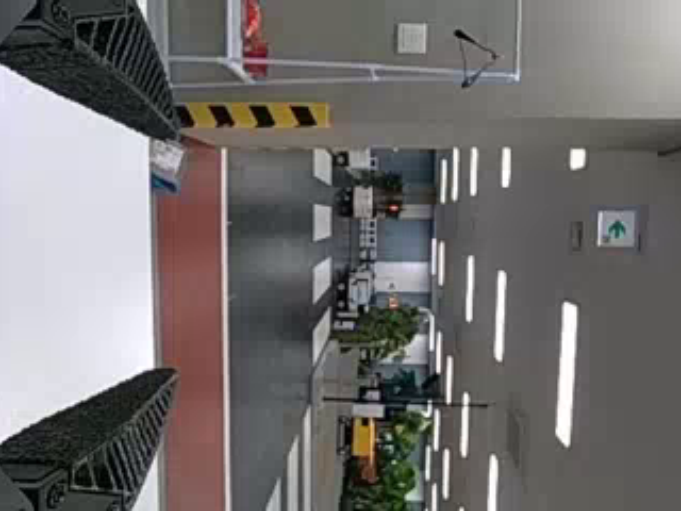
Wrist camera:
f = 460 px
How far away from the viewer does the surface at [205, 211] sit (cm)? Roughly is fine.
282 centimetres

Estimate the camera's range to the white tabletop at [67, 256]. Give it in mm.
404 millimetres

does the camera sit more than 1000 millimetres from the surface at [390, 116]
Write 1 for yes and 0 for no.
1

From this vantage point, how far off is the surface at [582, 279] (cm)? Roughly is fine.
376 centimetres

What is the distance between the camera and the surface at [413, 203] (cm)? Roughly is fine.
1131 centimetres

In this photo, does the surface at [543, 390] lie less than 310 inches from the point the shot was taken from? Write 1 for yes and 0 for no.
1

